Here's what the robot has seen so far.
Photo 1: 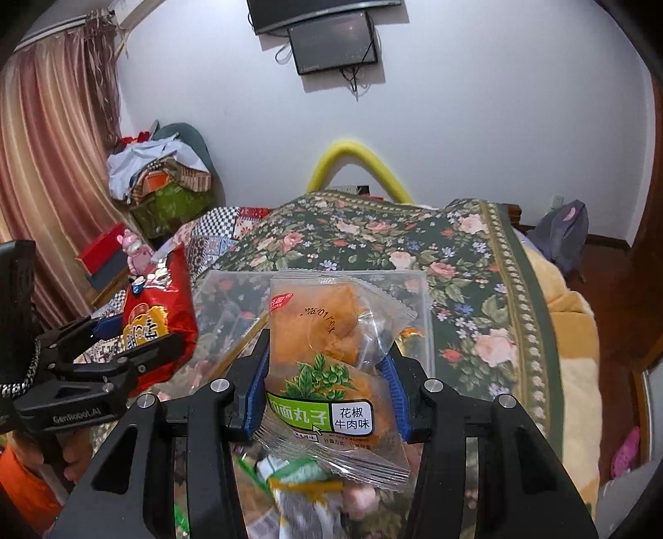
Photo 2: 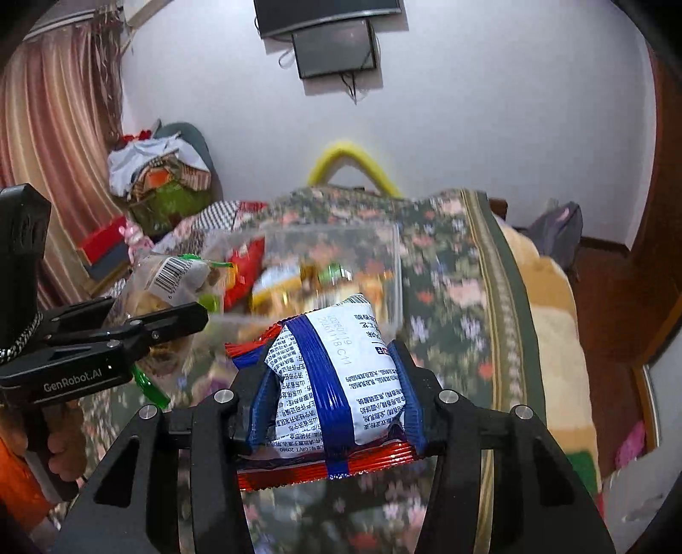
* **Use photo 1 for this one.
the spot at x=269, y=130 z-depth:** 127 cm
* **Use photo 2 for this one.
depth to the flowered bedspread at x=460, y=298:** 30 cm
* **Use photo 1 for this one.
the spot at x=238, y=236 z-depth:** 91 cm
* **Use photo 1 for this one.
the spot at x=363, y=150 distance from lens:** 121 cm
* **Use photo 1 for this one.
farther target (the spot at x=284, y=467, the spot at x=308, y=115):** the spot at x=308, y=115
